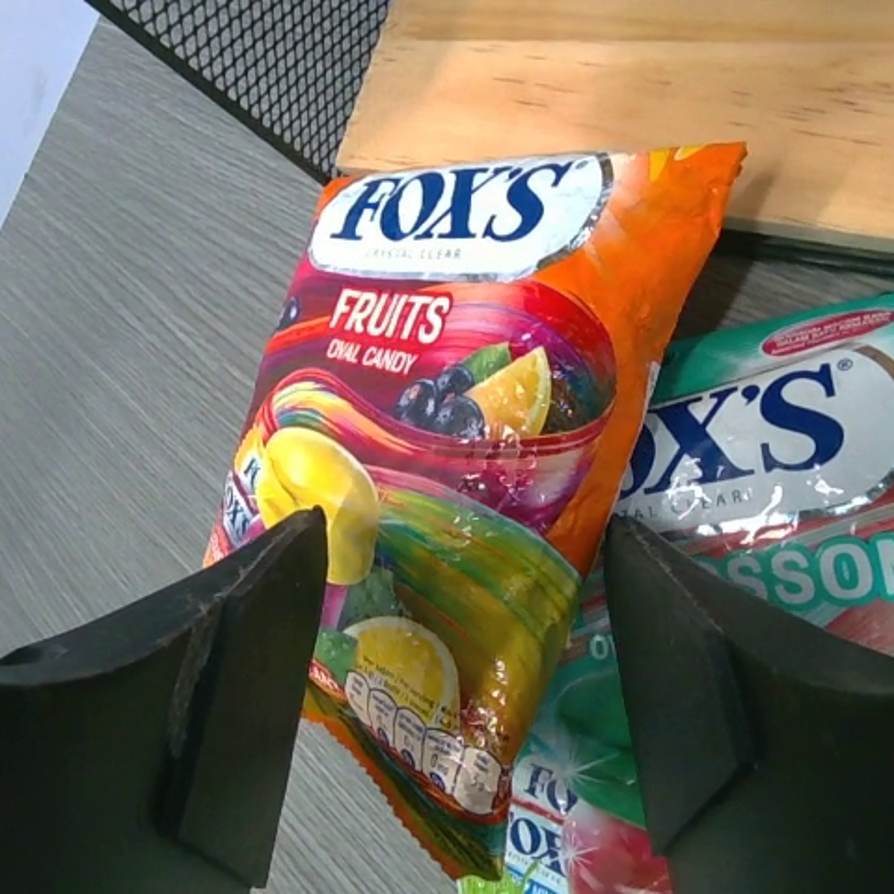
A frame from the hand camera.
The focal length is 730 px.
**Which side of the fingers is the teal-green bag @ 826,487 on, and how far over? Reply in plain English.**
65 millimetres to the right or so.

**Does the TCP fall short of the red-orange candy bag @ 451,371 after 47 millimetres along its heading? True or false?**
false

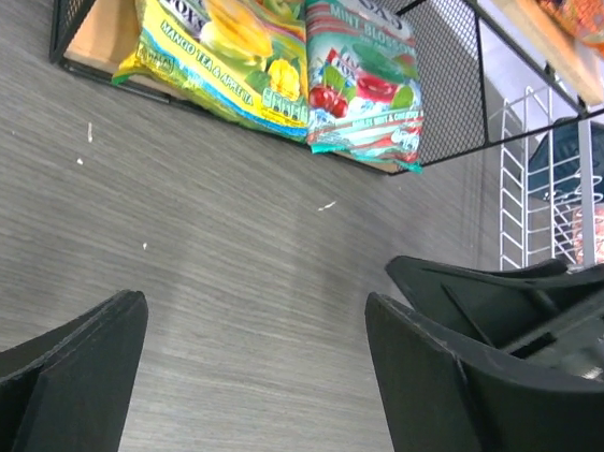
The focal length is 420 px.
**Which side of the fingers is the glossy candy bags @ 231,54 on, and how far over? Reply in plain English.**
14 millimetres to the left or so.

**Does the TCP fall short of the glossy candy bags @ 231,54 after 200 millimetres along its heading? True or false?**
false

